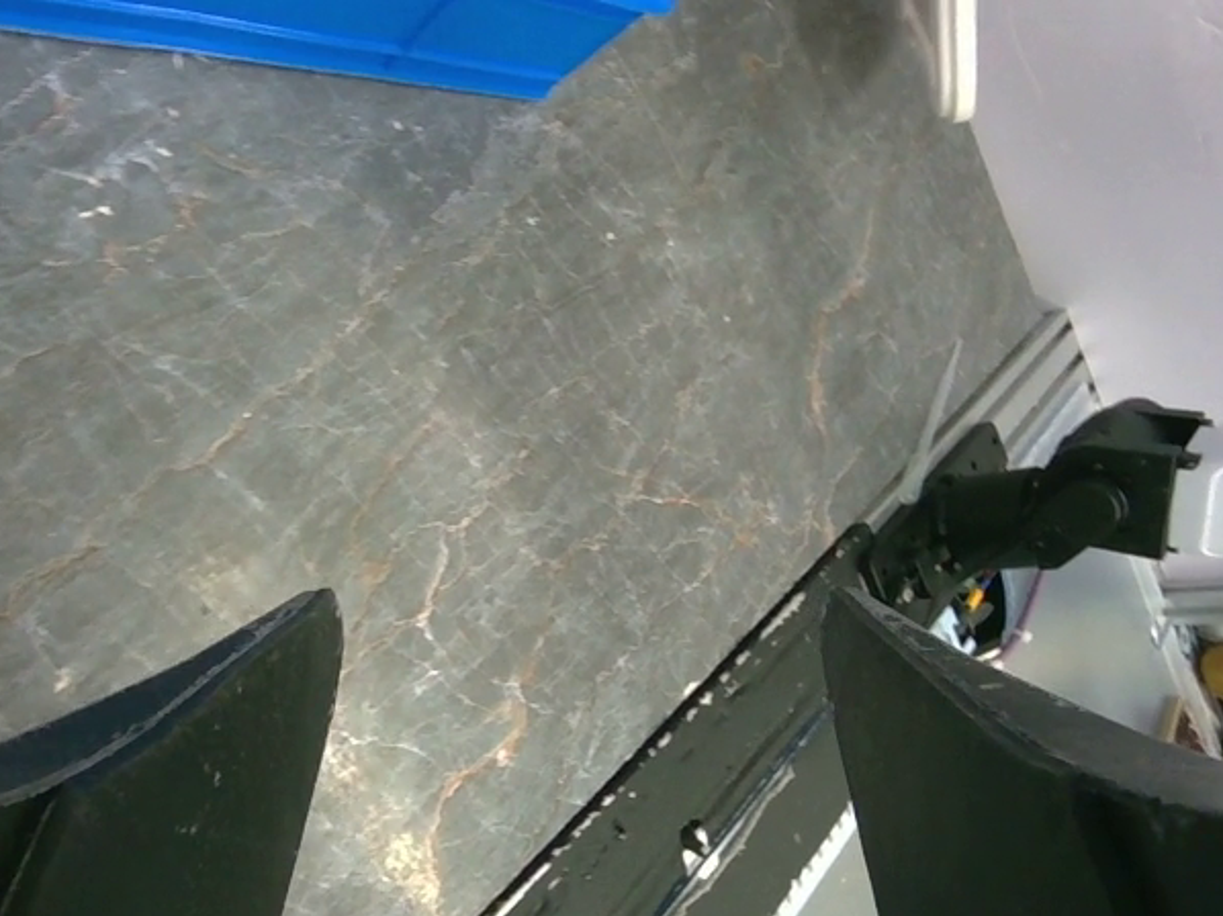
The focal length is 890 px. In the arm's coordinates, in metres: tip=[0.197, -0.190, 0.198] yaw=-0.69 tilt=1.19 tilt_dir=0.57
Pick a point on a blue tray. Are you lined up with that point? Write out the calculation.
Blue tray: pixel (477, 46)
Going straight down, the gripper lands at: (238, 639)
Offset right in the picture ≈ 0.067 m
Offset up in the picture ≈ 0.238 m
Picture right, in the arm's axes = (cos(yaw), sin(yaw)) = (cos(-0.69), sin(-0.69)) = (0.771, -0.637)
Picture up, in the arm's axes = (-sin(yaw), cos(yaw)) = (0.637, 0.771)
Move = offset right · picture right + offset up · picture up = 0.067 · (0.771, -0.637) + 0.238 · (0.637, 0.771) = (0.203, 0.141) m
New position = tip + move = (0.197, -0.190) + (0.203, 0.141) = (0.400, -0.049) m
Length of the move = √(0.203² + 0.141²) = 0.247 m
Lined up (within 0.02 m)? 0.247 ≥ 0.02, so no
